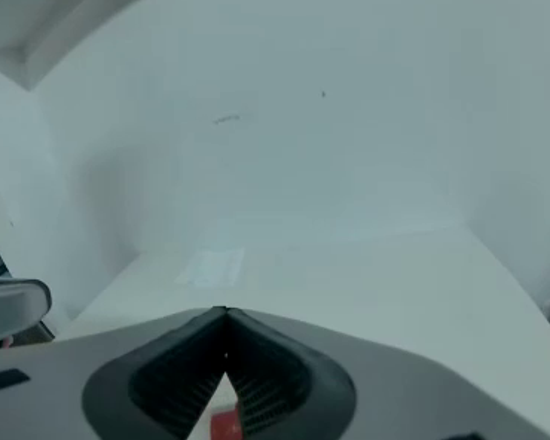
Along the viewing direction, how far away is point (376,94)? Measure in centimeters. It's roughly 31.4 centimeters from the lens.
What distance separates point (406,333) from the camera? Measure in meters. About 0.258 meters from the camera.
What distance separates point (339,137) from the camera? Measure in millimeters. Somewhere near 354 millimeters.
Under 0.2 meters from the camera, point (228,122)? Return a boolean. False
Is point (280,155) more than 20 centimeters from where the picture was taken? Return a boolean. True
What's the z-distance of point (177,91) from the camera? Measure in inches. That's 13.4 inches.
